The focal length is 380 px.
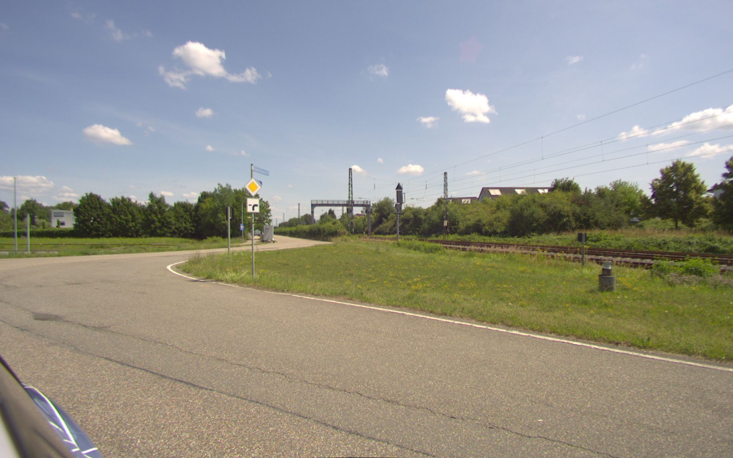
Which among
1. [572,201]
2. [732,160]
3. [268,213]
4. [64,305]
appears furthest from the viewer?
[268,213]

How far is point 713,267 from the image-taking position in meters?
12.2

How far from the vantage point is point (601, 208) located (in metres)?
48.2

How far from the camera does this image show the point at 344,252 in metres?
27.1

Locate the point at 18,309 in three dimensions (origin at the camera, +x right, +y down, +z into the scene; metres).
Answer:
(-6.19, 1.44, 6.89)

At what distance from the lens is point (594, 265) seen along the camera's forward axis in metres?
16.2

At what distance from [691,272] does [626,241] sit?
23.2m

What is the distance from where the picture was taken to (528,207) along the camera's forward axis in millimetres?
49096

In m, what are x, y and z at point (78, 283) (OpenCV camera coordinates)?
(-7.63, 1.47, 10.30)

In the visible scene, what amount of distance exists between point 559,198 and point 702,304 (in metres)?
45.0

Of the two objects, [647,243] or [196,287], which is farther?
[647,243]

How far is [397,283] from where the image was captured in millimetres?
10833

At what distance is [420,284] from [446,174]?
5241 cm

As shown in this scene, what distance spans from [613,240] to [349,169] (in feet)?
114

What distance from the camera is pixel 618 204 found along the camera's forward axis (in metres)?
50.2

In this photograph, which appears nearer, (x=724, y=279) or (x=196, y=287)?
(x=196, y=287)

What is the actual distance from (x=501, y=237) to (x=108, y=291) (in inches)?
1860

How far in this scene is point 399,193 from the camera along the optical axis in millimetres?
39991

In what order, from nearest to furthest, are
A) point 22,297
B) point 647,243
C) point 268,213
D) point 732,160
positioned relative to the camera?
point 22,297
point 647,243
point 732,160
point 268,213

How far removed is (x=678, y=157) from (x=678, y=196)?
161 inches

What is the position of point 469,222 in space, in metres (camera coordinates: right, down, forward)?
(17.87, -0.81, 62.68)

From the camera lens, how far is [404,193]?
39285mm

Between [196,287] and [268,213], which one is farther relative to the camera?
[268,213]
